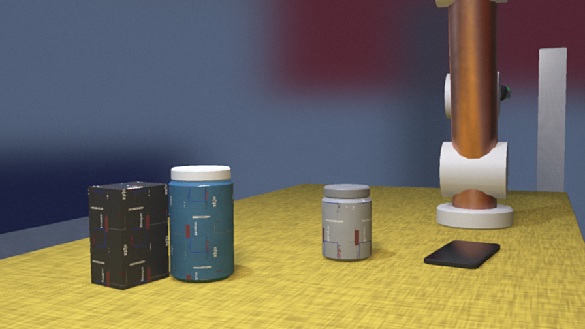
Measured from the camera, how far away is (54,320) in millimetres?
610

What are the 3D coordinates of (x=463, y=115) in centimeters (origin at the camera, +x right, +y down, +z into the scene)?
(31.3, -9.0, 110.4)

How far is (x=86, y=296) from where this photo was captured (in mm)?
696

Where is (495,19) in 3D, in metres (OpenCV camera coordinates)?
(0.358, -0.255, 1.057)

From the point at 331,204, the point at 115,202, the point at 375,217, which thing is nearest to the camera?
the point at 115,202

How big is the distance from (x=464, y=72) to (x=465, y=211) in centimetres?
25.6

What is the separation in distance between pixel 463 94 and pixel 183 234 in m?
0.604

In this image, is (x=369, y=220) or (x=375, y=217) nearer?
(x=369, y=220)

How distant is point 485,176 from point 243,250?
0.479 m

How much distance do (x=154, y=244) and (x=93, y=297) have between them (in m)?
0.101

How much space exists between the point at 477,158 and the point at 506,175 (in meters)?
0.063

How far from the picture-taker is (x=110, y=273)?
0.729 metres

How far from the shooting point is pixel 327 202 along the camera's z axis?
860 millimetres

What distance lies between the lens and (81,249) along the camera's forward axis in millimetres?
960

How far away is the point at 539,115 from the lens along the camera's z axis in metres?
2.484

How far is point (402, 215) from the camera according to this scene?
1.303 m

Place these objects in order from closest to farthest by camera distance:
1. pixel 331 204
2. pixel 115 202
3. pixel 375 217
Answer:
pixel 115 202
pixel 331 204
pixel 375 217

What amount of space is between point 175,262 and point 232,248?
2.87 inches

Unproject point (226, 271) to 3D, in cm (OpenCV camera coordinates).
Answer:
(-8.4, 13.5, 75.8)

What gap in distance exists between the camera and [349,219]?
0.847 m

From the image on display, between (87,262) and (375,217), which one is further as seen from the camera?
(375,217)

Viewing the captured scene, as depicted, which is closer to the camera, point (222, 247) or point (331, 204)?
point (222, 247)

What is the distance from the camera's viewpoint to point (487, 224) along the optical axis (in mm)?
1103
